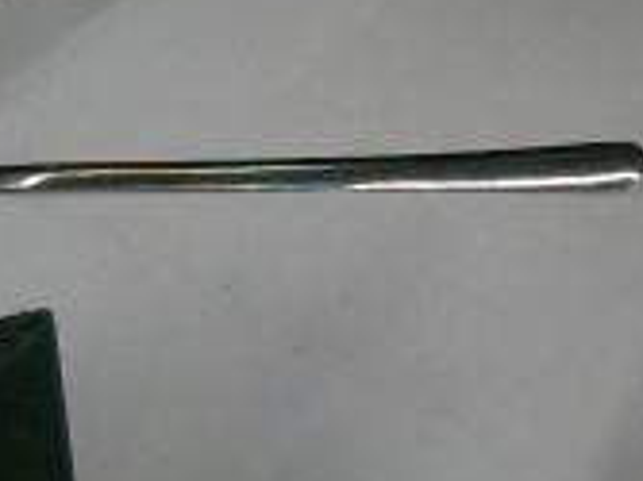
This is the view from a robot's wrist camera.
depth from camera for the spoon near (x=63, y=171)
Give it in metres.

It's 0.172 m away.

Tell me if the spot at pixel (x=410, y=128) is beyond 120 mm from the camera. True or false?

True.

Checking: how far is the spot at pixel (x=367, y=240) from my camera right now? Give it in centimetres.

Roughly 16.5 cm from the viewpoint.

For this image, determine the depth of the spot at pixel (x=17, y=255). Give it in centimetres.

15.9 cm from the camera.

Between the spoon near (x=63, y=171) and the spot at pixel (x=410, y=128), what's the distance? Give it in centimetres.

7.3 cm

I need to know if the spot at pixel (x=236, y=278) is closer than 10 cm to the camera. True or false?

False.

